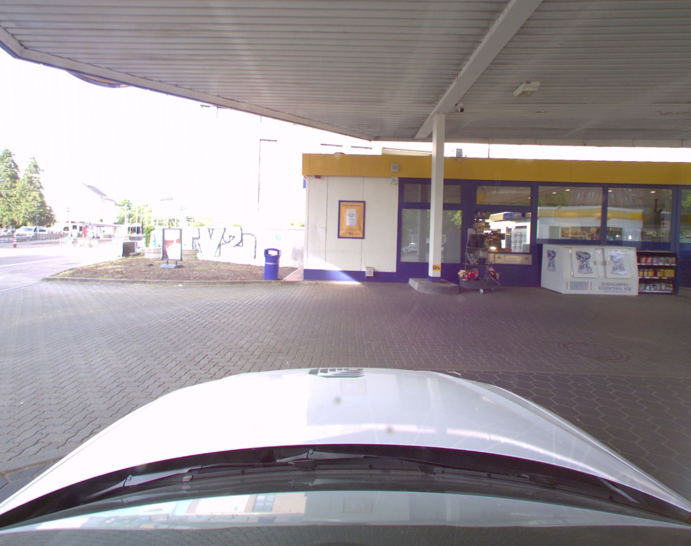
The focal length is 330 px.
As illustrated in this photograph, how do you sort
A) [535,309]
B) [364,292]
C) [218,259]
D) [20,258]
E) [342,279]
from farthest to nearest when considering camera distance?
[20,258]
[218,259]
[342,279]
[364,292]
[535,309]

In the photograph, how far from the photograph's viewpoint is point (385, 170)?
906 centimetres

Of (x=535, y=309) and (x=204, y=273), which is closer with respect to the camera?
(x=535, y=309)

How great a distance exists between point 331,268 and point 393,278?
1.78 m

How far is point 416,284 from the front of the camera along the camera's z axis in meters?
8.63

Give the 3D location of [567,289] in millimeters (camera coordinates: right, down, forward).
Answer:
(5487, 369, 8561)

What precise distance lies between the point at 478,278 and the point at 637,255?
14.9 ft

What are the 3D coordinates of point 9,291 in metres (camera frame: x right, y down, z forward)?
(-9.53, 0.51, 9.13)

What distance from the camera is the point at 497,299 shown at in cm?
766

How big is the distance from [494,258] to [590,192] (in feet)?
14.8

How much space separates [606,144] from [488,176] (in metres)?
4.85

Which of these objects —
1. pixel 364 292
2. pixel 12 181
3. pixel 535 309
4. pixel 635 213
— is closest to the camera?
pixel 535 309

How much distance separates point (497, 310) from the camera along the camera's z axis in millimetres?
6792

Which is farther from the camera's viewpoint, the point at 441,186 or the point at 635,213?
the point at 635,213

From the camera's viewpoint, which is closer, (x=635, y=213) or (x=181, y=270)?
(x=181, y=270)

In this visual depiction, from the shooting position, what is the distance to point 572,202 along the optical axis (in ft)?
43.6

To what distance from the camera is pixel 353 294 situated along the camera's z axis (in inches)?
311

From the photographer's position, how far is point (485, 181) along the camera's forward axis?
30.2 ft

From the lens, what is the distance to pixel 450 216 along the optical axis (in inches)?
370

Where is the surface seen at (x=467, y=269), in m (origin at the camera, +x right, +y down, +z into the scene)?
(3.03, -0.10, 8.44)

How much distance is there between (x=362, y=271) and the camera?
9438 millimetres

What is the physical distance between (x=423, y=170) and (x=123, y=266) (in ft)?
39.9

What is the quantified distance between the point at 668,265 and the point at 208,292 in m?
12.1
